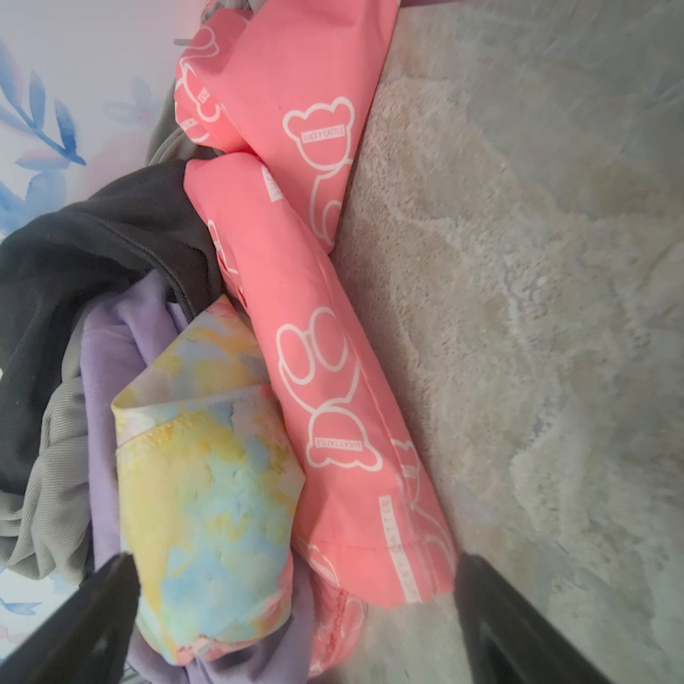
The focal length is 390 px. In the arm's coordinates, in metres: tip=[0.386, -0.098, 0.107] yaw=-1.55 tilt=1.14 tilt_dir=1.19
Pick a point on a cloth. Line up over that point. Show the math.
Cloth: pixel (210, 473)
Spot straight below the gripper: (532, 493)
Error right in the picture ≈ -0.069 m
Error up in the picture ≈ -0.001 m
Picture right, in the arm's axes = (cos(yaw), sin(yaw)) = (cos(-1.55), sin(-1.55)) = (0.021, -1.000)
Picture up, in the arm's axes = (-sin(yaw), cos(yaw)) = (1.000, 0.021)
Move = error right × picture right + error up × picture up = -0.069 × (0.021, -1.000) + (-0.001) × (1.000, 0.021) = (-0.002, 0.069) m
New position = tip + move = (0.386, -0.098) + (-0.002, 0.069) = (0.384, -0.029) m
Length of the move = √((-0.002)² + 0.069²) = 0.069 m
Lined up before the move (within 0.02 m)? 0.069 ≥ 0.02, so no
